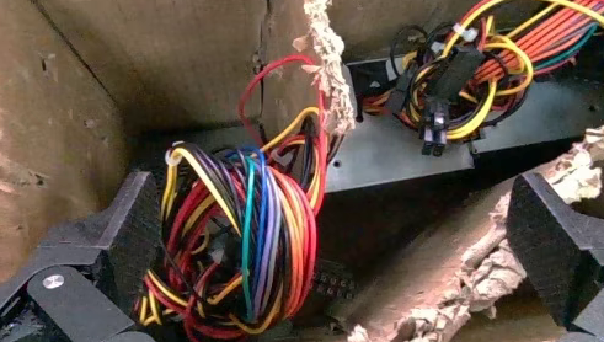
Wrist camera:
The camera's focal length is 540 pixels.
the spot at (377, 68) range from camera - 26.7 centimeters
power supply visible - 1
